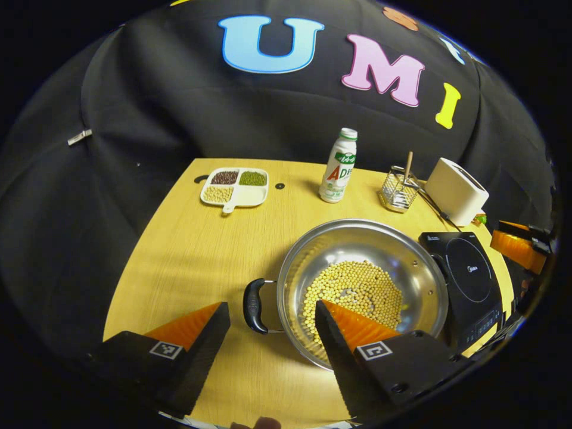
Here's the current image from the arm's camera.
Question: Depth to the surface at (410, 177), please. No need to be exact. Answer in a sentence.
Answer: That's 462 millimetres.

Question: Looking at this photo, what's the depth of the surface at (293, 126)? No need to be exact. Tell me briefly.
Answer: Close to 578 millimetres.

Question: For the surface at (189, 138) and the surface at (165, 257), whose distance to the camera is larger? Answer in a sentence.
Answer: The surface at (189, 138) is further away.

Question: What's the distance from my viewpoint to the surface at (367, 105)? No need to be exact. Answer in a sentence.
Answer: I'd say 529 millimetres.

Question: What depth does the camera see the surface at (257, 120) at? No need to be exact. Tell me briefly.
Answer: Approximately 546 millimetres.

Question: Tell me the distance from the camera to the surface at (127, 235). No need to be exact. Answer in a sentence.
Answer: That's 530 millimetres.

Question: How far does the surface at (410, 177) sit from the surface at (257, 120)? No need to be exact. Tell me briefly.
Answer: Best guess: 509 millimetres.

